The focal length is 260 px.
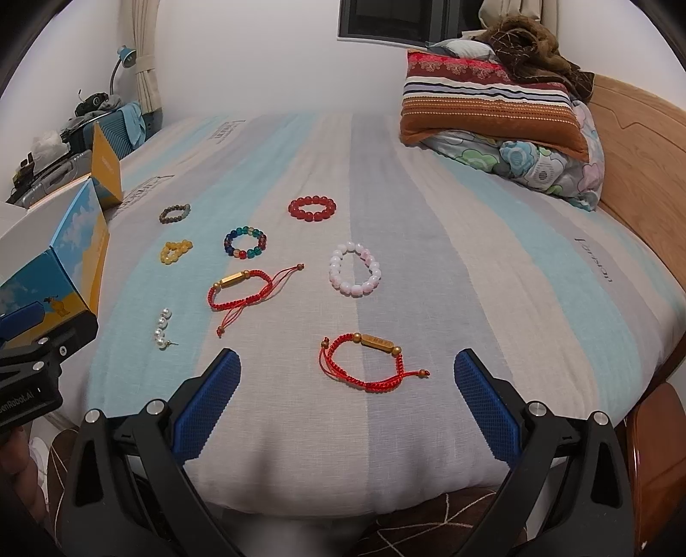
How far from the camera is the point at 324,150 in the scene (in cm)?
71.0

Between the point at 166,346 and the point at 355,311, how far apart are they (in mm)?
196

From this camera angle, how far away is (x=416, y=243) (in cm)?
35.8

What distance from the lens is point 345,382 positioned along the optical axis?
20.5cm

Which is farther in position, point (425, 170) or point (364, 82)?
point (364, 82)

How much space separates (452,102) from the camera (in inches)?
26.50

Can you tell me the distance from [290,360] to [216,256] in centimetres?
18.0

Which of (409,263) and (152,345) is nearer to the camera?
(152,345)

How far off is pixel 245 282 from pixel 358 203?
24.6cm

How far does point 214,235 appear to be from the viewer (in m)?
0.340

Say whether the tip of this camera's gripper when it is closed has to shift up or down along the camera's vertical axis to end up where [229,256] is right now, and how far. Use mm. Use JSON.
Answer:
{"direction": "up", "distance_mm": 65}

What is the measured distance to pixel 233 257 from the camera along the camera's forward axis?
0.306m

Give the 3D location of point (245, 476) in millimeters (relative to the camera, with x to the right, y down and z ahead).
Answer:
(-75, 142, 139)

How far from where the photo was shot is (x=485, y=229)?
411 mm

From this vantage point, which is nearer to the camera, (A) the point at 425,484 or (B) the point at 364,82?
(A) the point at 425,484

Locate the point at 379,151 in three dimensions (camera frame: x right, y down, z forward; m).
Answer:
(0.091, -0.398, 0.750)

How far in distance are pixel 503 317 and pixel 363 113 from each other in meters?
1.185

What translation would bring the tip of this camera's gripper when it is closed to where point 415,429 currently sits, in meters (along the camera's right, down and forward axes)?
(0.050, 0.081, 0.048)

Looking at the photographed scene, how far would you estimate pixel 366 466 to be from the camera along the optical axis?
155 mm

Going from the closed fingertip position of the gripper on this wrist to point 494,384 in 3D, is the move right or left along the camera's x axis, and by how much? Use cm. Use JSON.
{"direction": "right", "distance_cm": 5.1}

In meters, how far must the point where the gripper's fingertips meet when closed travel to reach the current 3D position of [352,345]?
0.106

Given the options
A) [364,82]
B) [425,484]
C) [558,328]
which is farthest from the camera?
[364,82]

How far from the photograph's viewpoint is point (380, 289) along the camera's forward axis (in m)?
0.286

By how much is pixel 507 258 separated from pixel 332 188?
34.0 cm

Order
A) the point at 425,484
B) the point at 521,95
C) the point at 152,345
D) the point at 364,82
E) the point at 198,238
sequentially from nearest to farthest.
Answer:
the point at 425,484, the point at 152,345, the point at 198,238, the point at 521,95, the point at 364,82

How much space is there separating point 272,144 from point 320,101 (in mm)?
521

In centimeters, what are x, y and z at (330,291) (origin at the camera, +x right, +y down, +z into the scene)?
(-2.0, 1.3, 27.8)
